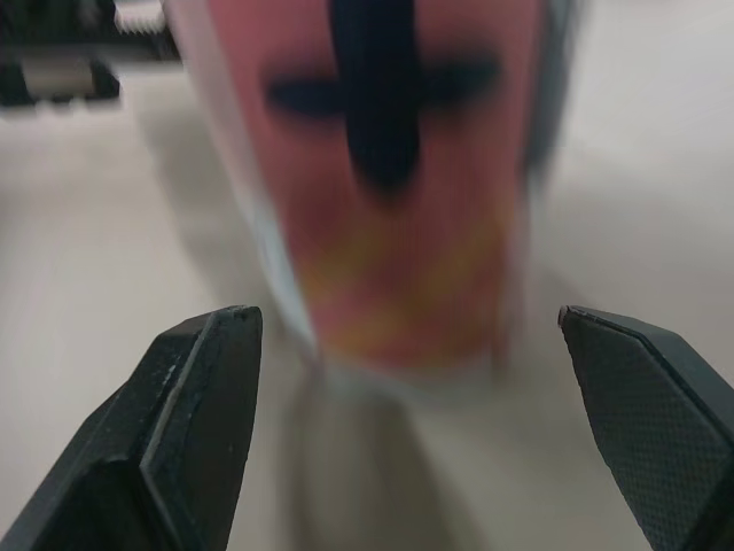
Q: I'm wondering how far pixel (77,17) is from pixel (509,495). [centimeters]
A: ~18.4 cm
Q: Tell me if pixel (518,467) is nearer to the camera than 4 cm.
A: No
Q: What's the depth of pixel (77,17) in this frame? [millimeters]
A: 141 mm.
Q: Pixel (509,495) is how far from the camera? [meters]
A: It's about 0.089 m away.
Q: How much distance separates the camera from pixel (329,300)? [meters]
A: Somewhere near 0.089 m.
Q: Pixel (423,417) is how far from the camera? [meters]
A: Depth: 0.104 m.
